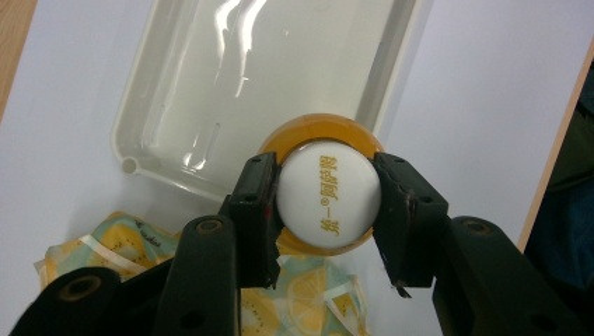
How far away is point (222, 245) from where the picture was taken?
0.219ft

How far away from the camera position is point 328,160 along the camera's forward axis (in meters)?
0.093

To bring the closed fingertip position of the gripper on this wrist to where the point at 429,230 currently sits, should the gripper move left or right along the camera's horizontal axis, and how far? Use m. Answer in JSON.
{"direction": "right", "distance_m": 0.023}

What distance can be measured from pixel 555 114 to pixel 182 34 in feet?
1.134

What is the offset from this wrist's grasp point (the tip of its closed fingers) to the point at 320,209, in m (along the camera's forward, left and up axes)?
(-0.021, 0.003, -0.005)

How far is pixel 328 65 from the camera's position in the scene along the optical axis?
27.7 cm

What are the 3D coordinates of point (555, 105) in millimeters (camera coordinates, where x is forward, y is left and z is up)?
(272, -233, 56)

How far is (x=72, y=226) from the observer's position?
29.0 centimetres

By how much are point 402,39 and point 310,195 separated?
206 mm

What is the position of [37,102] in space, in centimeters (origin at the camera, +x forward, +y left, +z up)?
(28.9, 24.9, 6.3)

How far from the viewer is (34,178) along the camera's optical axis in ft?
0.954

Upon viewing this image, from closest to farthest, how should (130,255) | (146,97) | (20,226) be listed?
1. (130,255)
2. (146,97)
3. (20,226)

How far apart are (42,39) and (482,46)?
0.411 meters

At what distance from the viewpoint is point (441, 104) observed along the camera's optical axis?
0.902ft

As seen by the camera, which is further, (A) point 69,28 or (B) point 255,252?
(A) point 69,28

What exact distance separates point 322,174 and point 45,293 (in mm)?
69

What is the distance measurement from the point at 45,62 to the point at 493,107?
42.1 cm

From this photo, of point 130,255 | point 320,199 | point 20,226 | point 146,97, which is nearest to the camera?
point 320,199

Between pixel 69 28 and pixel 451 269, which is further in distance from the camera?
pixel 69 28

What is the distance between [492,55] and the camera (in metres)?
0.272

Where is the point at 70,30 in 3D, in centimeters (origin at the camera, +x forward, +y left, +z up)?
(28.6, 21.5, 13.1)

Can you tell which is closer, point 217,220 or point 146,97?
point 217,220

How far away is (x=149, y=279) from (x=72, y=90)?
0.302 m

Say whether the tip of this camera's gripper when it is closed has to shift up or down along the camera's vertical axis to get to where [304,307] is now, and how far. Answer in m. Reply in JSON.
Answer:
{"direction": "down", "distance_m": 0.089}

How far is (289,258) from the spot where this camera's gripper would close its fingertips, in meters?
0.141

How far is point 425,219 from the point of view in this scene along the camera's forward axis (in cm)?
7.4

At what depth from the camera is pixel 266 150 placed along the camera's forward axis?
0.119 metres
